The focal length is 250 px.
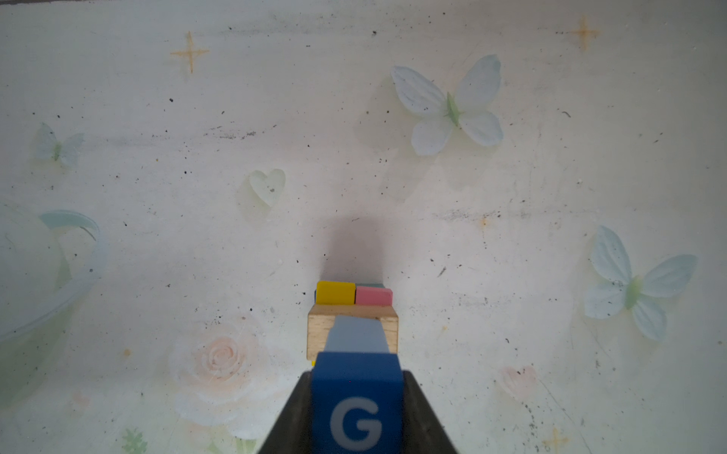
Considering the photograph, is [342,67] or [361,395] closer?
[361,395]

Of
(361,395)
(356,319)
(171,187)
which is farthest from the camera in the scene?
(171,187)

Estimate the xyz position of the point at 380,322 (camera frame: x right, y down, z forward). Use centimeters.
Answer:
(1.5, 4.9, 16.2)

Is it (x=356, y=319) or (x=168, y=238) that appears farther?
(x=168, y=238)

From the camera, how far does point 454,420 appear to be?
0.801 ft

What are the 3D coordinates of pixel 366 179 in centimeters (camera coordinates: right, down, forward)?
(0.9, -5.4, 24.2)

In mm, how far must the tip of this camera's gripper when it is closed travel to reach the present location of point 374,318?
74

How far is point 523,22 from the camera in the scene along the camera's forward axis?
9.63 inches

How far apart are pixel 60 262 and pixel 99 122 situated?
127mm

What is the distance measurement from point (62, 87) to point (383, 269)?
33.7 centimetres

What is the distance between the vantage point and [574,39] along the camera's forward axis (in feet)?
0.81

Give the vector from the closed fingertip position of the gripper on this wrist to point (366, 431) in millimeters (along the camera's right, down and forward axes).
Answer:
(4, 8, -11)

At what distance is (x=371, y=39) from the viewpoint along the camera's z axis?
24.1cm

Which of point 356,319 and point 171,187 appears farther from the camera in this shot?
point 171,187

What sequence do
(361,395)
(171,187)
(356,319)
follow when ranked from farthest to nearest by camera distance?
(171,187) > (356,319) > (361,395)

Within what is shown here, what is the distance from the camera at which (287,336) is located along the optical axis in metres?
0.24

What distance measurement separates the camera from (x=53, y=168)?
0.24 meters

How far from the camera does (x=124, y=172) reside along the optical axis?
0.778ft

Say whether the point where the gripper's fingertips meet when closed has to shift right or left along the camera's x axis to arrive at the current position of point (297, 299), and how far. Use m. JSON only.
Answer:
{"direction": "left", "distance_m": 0.055}

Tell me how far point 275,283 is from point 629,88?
1.257 ft

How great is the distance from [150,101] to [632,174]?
46.3 centimetres

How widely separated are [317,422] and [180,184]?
24.1 cm

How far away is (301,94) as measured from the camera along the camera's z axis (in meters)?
0.24

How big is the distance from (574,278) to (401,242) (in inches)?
6.75

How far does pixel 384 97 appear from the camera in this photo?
9.52 inches

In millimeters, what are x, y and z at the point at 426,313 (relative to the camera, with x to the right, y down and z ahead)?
(66, 65, 243)

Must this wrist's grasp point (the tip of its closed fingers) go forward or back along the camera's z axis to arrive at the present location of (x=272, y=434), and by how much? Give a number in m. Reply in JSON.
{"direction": "back", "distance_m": 0.030}
